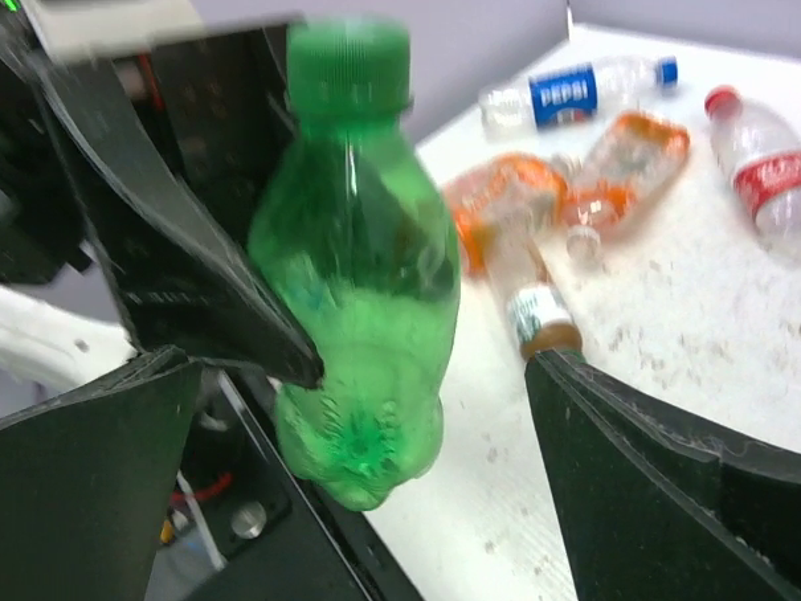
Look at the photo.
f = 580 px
1. With the gripper camera view in mind, would the blue Pepsi label seen at [564, 93] be wider than 4.8 centimetres?
yes
2. Suppose the blue Pepsi label seen at [564, 93] doesn't move. Would the bottle seen at [350, 241] have to travel farther from the camera or closer to the camera to reach it?
farther
3. To reach the blue cap seen at [666, 64] in this image, which way should the bottle seen at [350, 241] go vertically?
up
4. The blue Pepsi label seen at [564, 93] is the target. Which way does the bottle seen at [350, 241] have to move in the image to reach it, right or left?
right
5. Relative position in the image: is the blue cap seen at [666, 64] right or left of the bottle seen at [350, 241]?
right
6. On the screen, to get to the blue Pepsi label seen at [564, 93], which vertical direction does the bottle seen at [350, 241] need to take?
up
